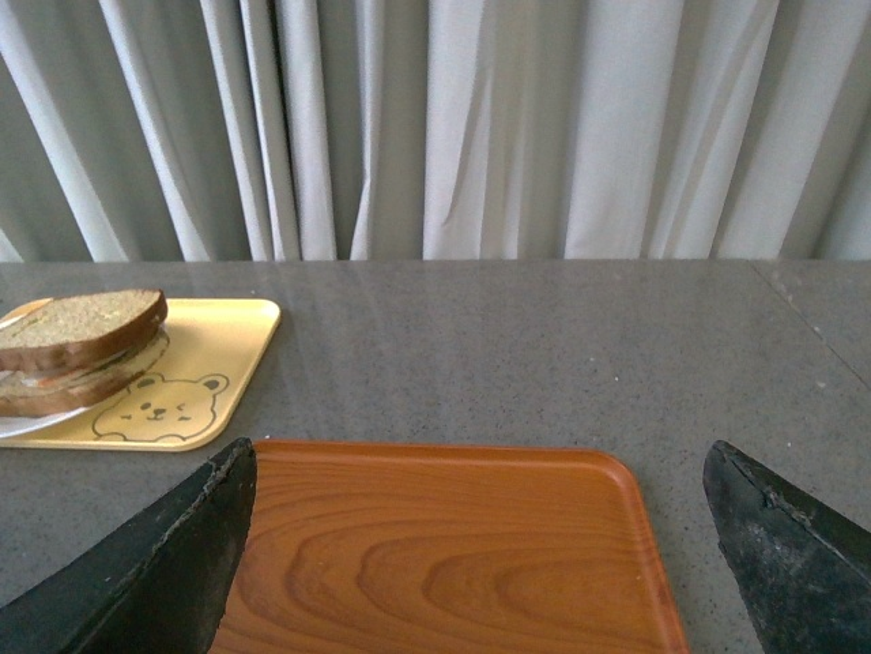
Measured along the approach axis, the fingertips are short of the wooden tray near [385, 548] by one hundred fifty-seven millimetres.
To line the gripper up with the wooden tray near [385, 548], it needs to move forty-one millimetres left.
